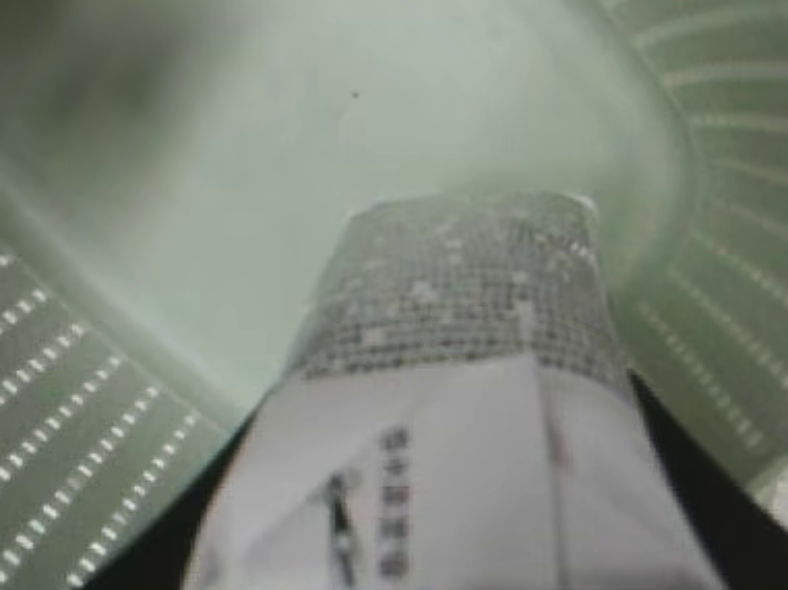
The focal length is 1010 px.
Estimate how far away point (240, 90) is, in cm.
27.7
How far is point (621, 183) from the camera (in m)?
0.277
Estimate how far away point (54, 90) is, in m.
0.278
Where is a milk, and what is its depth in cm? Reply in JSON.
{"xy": [466, 475], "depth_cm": 7.3}
